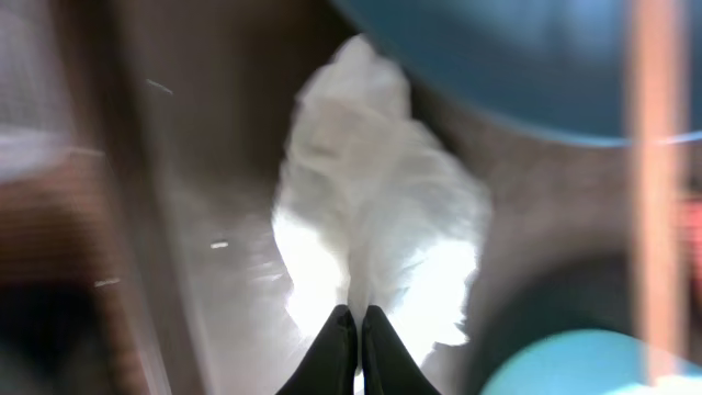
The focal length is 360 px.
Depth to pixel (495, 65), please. Around 12.0 centimeters.
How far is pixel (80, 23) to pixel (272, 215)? Around 8.9 centimeters.
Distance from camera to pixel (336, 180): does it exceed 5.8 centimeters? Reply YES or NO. YES.
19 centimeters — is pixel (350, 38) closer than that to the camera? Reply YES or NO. YES.
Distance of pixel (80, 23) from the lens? Around 11.5 centimeters.
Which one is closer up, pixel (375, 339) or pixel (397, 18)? Pixel (375, 339).
